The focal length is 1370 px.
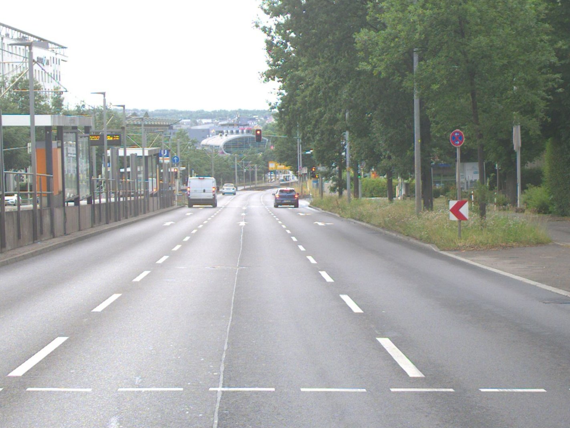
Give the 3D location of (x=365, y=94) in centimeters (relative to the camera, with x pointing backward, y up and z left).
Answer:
(-5000, 432, -292)

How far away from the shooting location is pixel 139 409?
9.71 metres

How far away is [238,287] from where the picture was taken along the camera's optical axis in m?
21.8

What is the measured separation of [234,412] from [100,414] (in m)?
0.93

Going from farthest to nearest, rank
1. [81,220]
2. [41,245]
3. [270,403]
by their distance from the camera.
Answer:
[81,220] > [41,245] > [270,403]

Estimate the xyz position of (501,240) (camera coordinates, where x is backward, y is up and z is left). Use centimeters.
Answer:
(-3487, -67, -548)

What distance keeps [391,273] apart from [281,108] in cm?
5412

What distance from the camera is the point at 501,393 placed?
10.6 m

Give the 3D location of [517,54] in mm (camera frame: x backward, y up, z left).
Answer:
(-35861, 4110, -6055)

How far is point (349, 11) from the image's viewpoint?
44223 mm

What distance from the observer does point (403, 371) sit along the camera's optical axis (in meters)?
11.8

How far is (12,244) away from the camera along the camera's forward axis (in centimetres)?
3060

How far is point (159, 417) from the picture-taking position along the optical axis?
30.9ft

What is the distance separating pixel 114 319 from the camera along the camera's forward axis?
1621cm

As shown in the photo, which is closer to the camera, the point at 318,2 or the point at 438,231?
the point at 438,231

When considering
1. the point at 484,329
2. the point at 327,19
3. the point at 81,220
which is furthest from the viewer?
the point at 327,19

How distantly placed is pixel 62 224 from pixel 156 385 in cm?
2804

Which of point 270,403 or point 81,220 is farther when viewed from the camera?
point 81,220

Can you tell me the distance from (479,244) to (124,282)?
545 inches

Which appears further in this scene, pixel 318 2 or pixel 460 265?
pixel 318 2

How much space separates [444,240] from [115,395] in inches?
1032

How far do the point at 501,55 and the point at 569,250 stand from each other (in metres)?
5.38

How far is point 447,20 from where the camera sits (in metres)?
35.3
